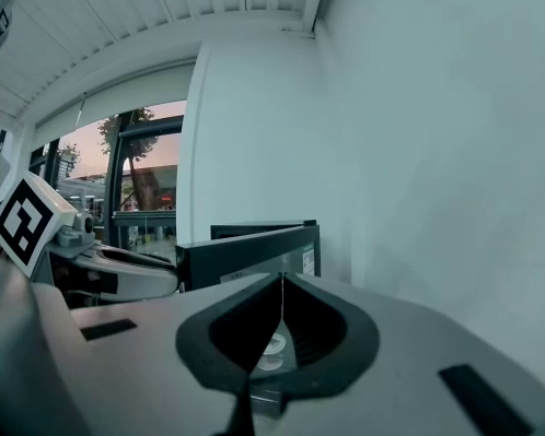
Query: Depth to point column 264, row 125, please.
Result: about 0.938 metres
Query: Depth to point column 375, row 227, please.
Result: about 0.686 metres
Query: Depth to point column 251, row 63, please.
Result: about 0.925 metres
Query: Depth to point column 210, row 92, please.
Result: about 0.941 metres
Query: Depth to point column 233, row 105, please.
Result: about 0.940 metres
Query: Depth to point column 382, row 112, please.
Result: about 0.526 metres
